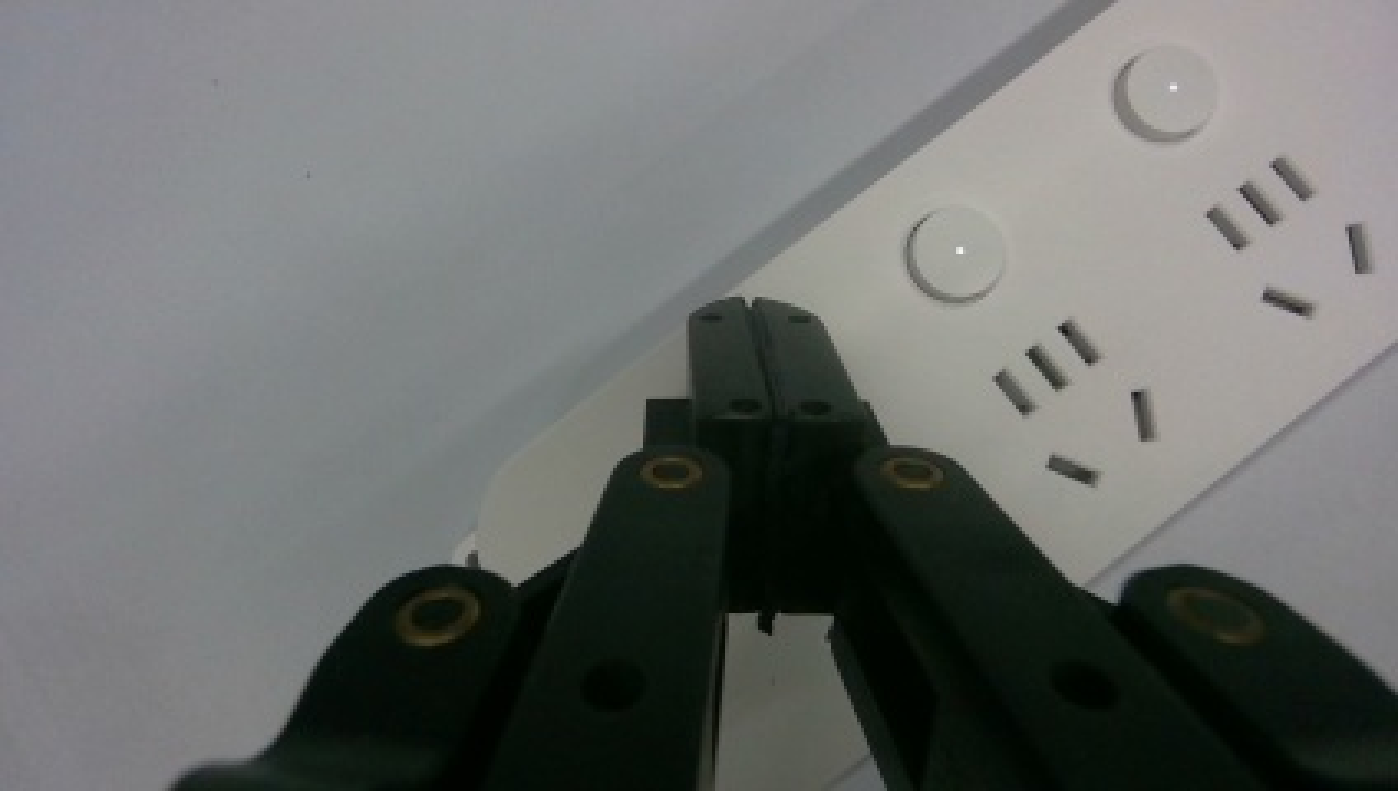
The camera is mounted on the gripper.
What gripper opening do I need for the round white button seen at (1168, 87)? Give it in centimetres.
Answer:
The round white button seen at (1168, 87): about 1.5 centimetres.
How far away from the viewer does the power strip sit? Give it in centimetres.
Answer:
Around 10.8 centimetres.
If I'm looking through this camera, how far away is the round white button seen at (1168, 87)? Give it in centimetres.
Answer:
The camera is 10.9 centimetres from the round white button seen at (1168, 87).
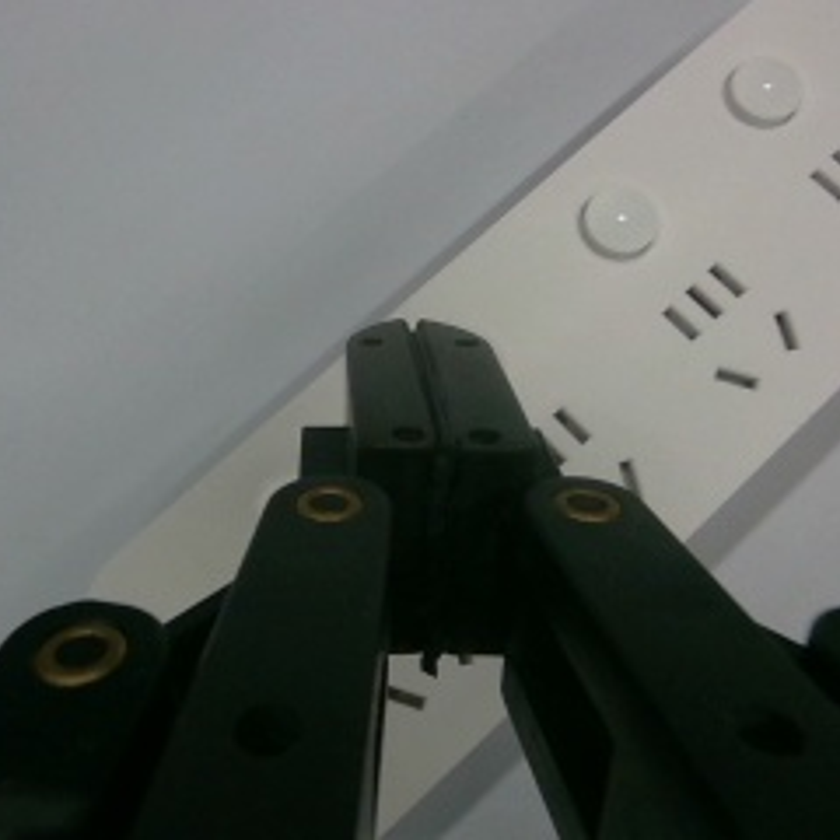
How far away from the viewer does the power strip sit? Give it in centimetres.
Answer:
Around 14.4 centimetres.
If I'm looking through this camera, how far away is the round white button seen at (768, 92)? Give it in centimetres.
Answer:
The camera is 15.1 centimetres from the round white button seen at (768, 92).
